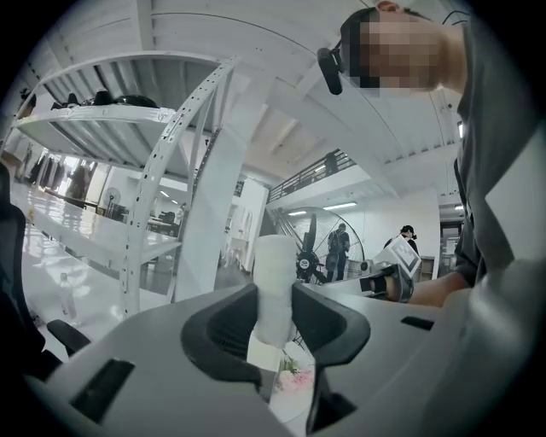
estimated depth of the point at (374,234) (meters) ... 2.67
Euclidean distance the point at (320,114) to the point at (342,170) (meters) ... 1.85
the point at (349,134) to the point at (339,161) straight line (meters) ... 1.94
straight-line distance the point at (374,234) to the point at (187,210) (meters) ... 3.63
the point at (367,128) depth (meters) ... 1.34
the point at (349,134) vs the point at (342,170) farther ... point at (342,170)
